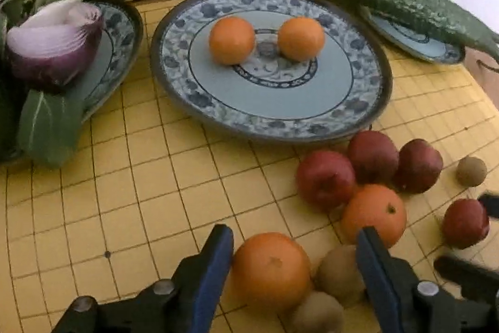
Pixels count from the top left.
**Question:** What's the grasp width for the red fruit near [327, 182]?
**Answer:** 2.9 centimeters

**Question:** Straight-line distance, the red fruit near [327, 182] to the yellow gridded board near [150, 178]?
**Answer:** 9.4 centimeters

